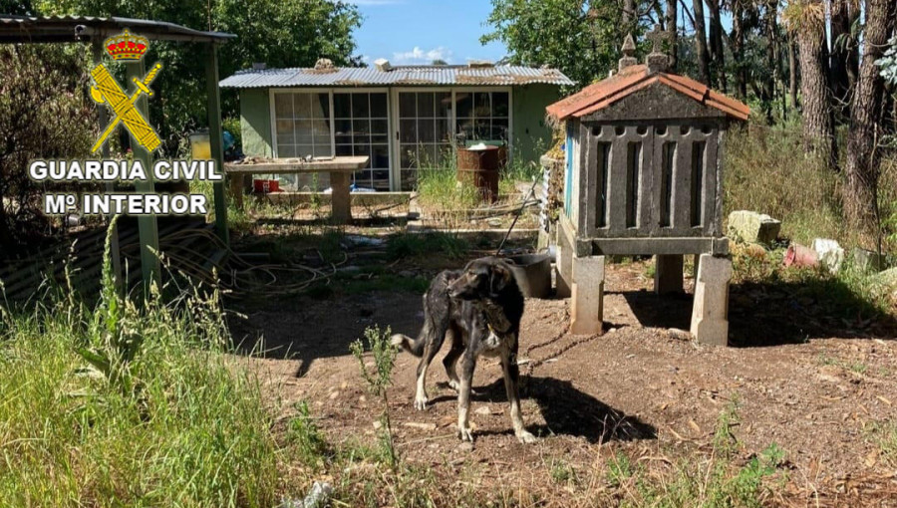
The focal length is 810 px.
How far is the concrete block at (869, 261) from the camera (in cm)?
791.0
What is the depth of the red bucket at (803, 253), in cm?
827.3
